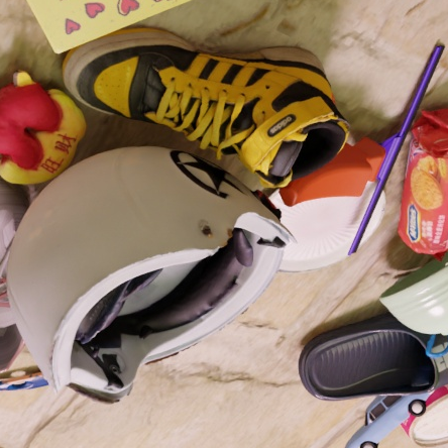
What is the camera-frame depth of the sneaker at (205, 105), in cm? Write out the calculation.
Edges: (80, 45), (331, 160)
Physical size across the line of sight ≈ 22.8 cm
Size in the image = √((331 − 80)² + (160 − 45)²) = 276 px
Focal length ≈ 930 px
Distance from the camera = focal length × physical size / size in the image = 930 × 22.8 / 276 = 76.8 cm
